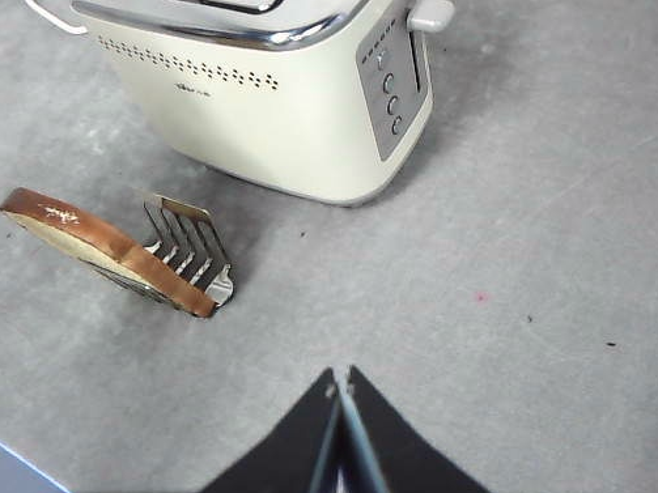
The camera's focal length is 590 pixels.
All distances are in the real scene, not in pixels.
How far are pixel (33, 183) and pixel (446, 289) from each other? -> around 43.7 centimetres
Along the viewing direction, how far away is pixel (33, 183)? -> around 61.3 centimetres
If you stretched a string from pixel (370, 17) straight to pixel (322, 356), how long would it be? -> around 23.2 centimetres
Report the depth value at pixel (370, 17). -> around 37.3 centimetres
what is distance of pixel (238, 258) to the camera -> around 49.8 centimetres
